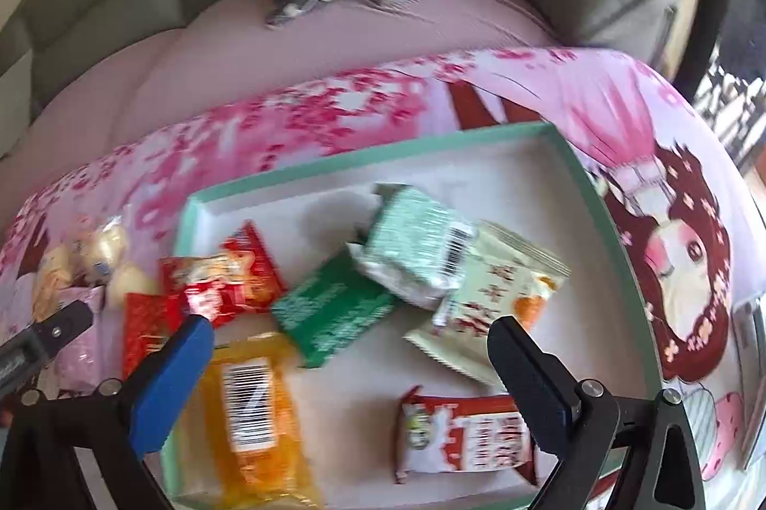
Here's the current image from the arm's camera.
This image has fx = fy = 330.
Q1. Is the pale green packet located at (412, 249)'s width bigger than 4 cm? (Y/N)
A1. Y

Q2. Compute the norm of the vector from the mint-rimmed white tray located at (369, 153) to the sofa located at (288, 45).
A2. 26.5 cm

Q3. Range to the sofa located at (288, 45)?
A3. 39.6 cm

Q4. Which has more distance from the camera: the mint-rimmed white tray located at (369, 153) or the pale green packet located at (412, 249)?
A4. the mint-rimmed white tray

